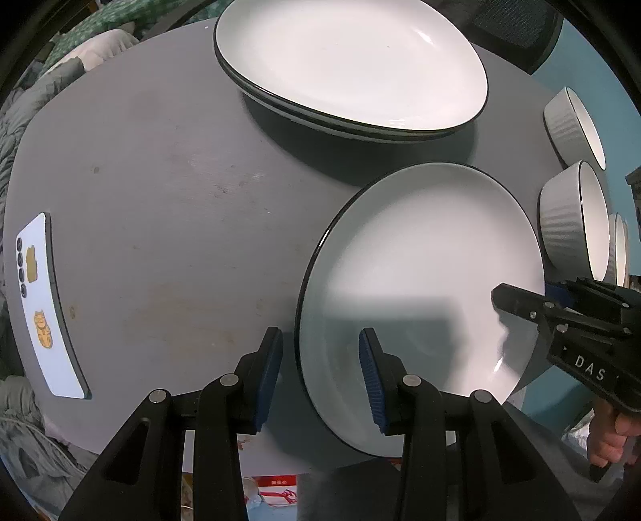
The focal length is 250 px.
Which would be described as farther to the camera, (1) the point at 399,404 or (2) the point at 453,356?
(2) the point at 453,356

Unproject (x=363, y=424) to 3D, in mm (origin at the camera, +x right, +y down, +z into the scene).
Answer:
(24, 85, 116)

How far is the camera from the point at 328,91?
116mm

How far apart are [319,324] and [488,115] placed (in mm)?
224

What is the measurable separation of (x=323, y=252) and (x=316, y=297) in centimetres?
2.1

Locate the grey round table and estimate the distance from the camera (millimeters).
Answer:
(160, 200), 116 millimeters

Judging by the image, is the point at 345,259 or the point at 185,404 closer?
the point at 185,404

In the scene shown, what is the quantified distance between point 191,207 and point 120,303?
76 millimetres

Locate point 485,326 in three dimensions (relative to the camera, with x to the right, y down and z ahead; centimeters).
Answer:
(11.3, 3.8, 13.7)

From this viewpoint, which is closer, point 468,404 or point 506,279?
point 468,404

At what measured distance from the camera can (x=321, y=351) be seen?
11.5cm

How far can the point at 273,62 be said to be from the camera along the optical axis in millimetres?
105

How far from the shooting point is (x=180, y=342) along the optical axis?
0.400 feet

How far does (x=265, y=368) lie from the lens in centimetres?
8.4

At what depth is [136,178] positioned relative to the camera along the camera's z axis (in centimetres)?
11.2

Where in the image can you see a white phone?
(44, 305)

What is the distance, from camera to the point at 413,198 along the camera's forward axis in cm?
11.4

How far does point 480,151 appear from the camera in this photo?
146 millimetres
